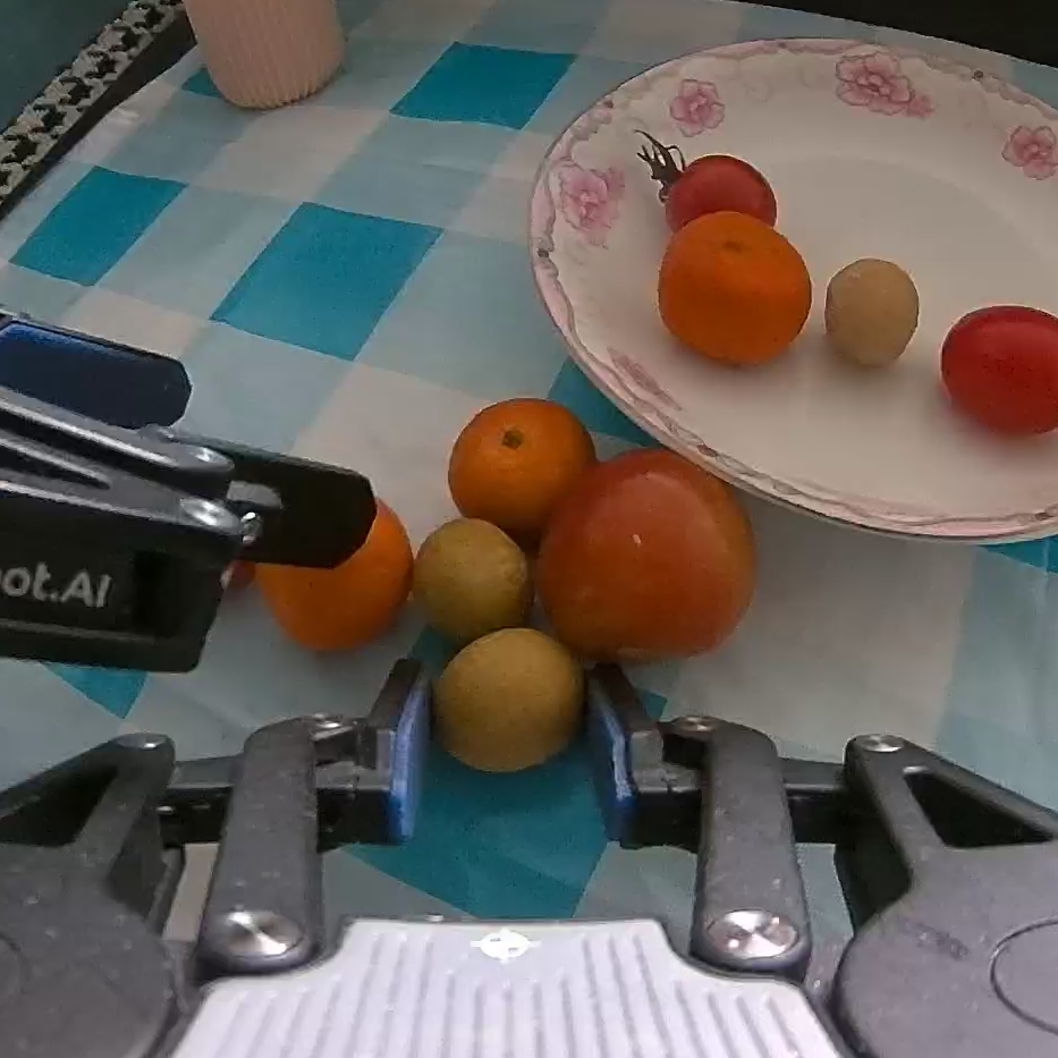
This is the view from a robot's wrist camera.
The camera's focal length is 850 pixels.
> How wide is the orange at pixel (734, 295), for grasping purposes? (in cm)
Maybe 3.6cm.
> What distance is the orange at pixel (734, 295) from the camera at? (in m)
I'd estimate 0.182m.
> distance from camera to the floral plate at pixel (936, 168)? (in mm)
Approximately 225mm.
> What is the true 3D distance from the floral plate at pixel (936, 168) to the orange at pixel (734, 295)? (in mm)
approx 109mm
